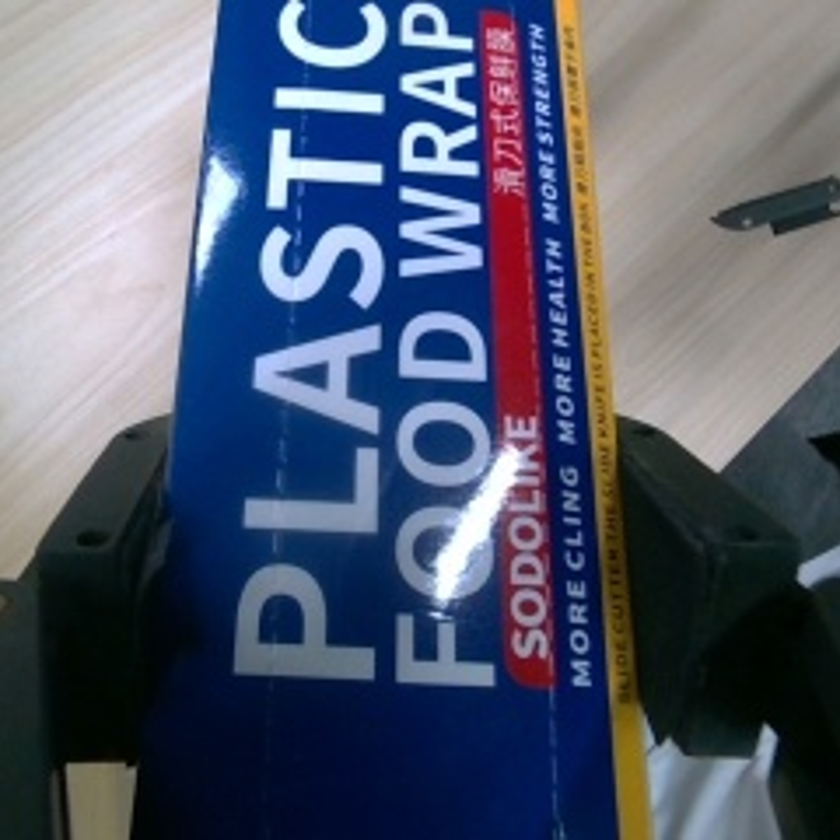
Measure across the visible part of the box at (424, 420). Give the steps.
True size: about 5.2 cm
Endpoints: (176, 420), (610, 420)
Size in the image = 610 - 176 = 434 px
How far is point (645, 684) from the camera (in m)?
0.082
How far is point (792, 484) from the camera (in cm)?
48.4
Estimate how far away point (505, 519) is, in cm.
8.7
